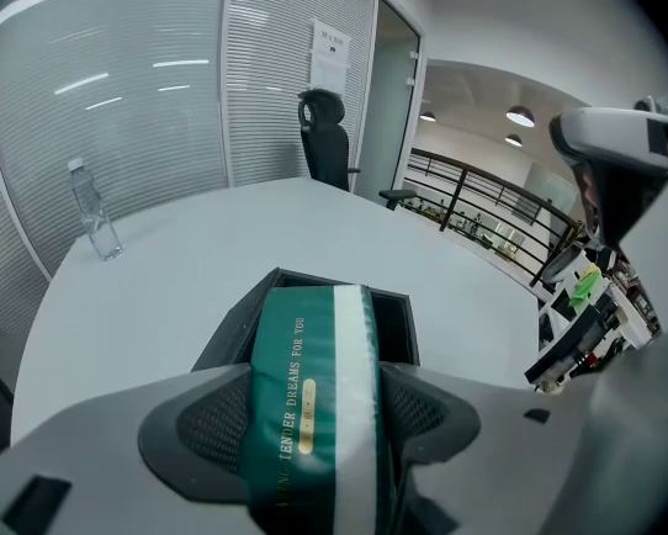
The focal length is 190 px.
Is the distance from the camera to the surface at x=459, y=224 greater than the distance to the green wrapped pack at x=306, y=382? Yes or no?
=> Yes.
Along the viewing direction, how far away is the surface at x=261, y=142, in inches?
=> I'd estimate 34.8 inches.
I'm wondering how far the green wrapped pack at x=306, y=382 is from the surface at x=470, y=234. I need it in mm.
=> I'd say 2926 millimeters.
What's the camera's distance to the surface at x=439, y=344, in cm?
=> Around 22.9 centimeters.
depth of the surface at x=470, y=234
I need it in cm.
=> Close to 227.0 centimeters.
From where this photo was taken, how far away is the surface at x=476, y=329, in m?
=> 0.257 meters.
